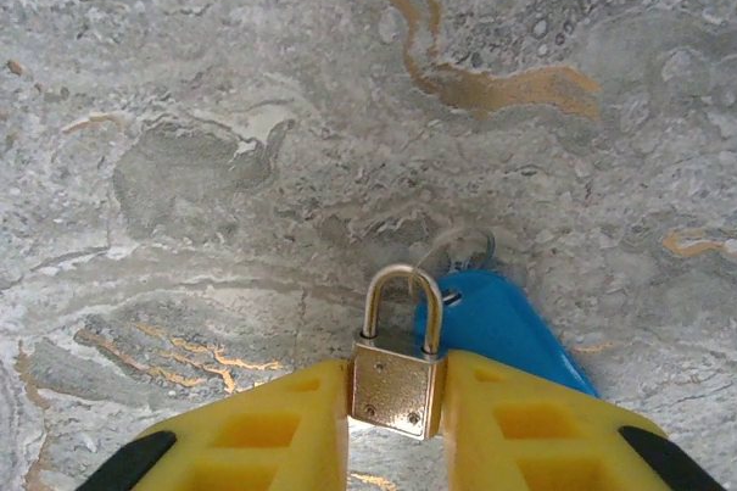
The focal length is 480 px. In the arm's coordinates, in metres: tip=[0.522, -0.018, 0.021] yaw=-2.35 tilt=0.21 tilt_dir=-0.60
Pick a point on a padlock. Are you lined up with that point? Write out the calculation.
Padlock: at (398, 369)
Spot straight below the gripper: (396, 379)
Offset right in the picture ≈ 0.001 m
Offset up in the picture ≈ 0.005 m
Picture right, in the arm's axes = (cos(yaw), sin(yaw)) = (cos(-2.35), sin(-2.35)) = (-0.703, -0.711)
Picture up, in the arm's axes = (-sin(yaw), cos(yaw)) = (0.711, -0.703)
Move = offset right · picture right + offset up · picture up = 0.001 · (-0.703, -0.711) + 0.005 · (0.711, -0.703) = (0.003, -0.004) m
Target = tip + move = (0.522, -0.018) + (0.003, -0.004) = (0.525, -0.022) m
Length of the move = √(0.003² + (-0.004)²) = 0.005 m
Lined up (within 0.02 m)? 0.005 < 0.02, so yes
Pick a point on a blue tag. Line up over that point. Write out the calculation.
Blue tag: at (491, 321)
Spot straight below the gripper: (396, 379)
Offset right in the picture ≈ 0.018 m
Offset up in the picture ≈ 0.013 m
Picture right, in the arm's axes = (cos(yaw), sin(yaw)) = (cos(-2.35), sin(-2.35)) = (-0.703, -0.711)
Picture up, in the arm's axes = (-sin(yaw), cos(yaw)) = (0.711, -0.703)
Move = offset right · picture right + offset up · picture up = 0.018 · (-0.703, -0.711) + 0.013 · (0.711, -0.703) = (-0.003, -0.022) m
Target = tip + move = (0.522, -0.018) + (-0.003, -0.022) = (0.519, -0.040) m
Length of the move = √((-0.003)² + (-0.022)²) = 0.022 m
Lined up before moving (within 0.02 m)? 0.022 ≥ 0.02, so no
